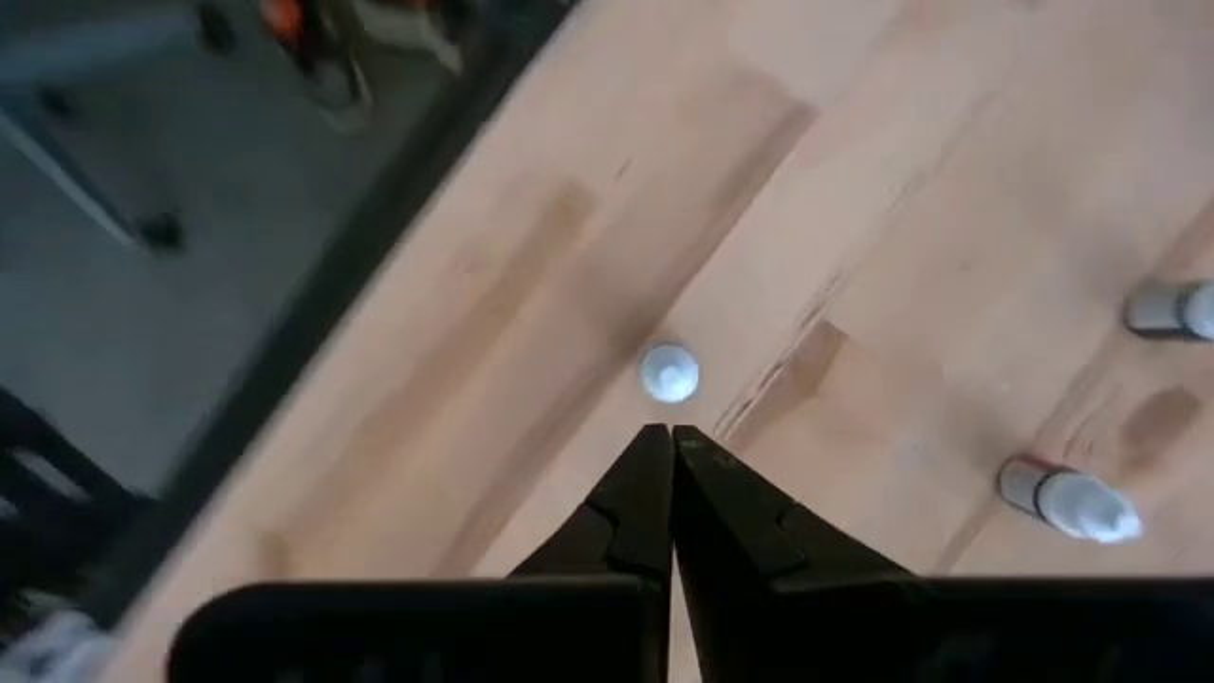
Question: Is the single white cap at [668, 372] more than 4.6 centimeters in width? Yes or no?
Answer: no

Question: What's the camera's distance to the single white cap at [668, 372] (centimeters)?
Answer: 19.5 centimeters.

